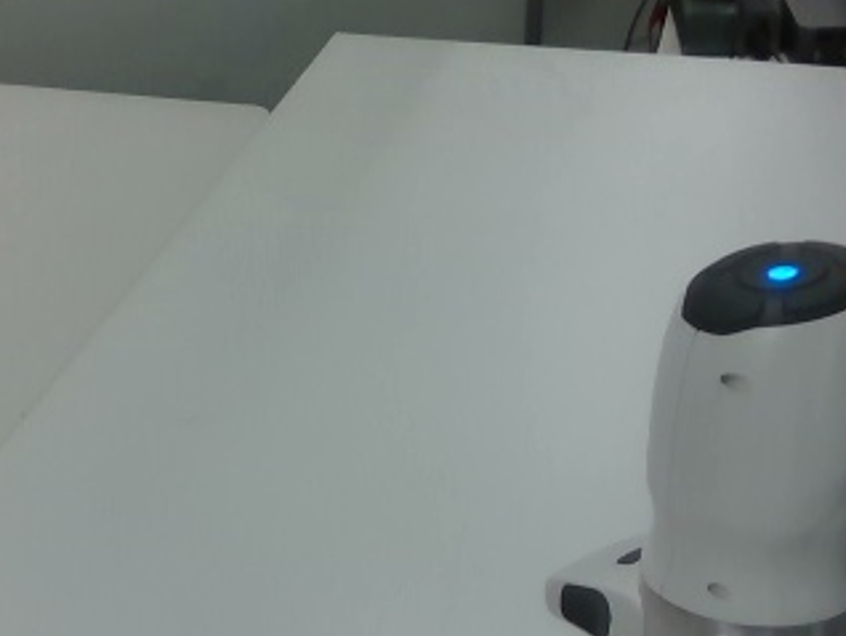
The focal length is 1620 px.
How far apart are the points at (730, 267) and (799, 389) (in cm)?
6.1
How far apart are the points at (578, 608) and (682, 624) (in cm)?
7.2
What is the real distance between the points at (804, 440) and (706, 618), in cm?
8.6
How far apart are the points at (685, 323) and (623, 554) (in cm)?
14.1
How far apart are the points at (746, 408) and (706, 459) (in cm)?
2.7
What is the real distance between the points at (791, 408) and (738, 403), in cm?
1.8
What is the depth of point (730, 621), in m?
0.633
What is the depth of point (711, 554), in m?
0.626
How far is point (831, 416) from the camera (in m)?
0.587
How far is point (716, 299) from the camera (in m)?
0.603
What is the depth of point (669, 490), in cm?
62.9
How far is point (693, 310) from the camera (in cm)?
60.9
